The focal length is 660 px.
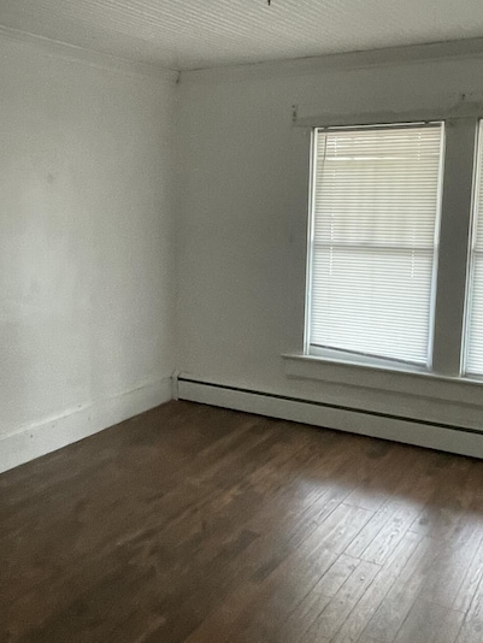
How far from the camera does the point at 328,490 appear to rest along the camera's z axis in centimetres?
378

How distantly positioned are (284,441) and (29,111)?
8.71 feet

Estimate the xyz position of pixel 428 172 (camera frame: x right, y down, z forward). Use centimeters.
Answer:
(118, -95, 417)

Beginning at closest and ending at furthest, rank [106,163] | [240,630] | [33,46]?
[240,630] < [33,46] < [106,163]

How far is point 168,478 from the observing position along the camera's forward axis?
3881 millimetres

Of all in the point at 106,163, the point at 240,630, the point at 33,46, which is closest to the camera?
the point at 240,630

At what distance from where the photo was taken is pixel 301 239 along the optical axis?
465 cm

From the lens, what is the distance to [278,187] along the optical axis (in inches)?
184

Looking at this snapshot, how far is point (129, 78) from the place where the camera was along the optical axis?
449cm

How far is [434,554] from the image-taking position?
3.15 meters

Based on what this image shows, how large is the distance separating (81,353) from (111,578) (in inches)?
73.2

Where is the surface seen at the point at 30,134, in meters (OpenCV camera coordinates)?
(-1.24, -1.10, 3.81)

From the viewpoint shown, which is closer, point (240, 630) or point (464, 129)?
point (240, 630)

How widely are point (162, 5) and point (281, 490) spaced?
8.67 feet

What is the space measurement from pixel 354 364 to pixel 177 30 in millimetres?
2428

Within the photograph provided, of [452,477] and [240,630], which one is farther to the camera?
[452,477]

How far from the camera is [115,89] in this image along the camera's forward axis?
172 inches

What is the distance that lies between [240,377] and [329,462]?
1148mm

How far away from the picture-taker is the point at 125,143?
4532 mm

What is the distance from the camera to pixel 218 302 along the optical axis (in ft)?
16.6

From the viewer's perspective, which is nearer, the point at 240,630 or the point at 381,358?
the point at 240,630

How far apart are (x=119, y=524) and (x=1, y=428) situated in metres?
1.05

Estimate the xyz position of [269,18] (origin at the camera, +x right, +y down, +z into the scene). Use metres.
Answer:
(0.15, -1.61, 3.44)
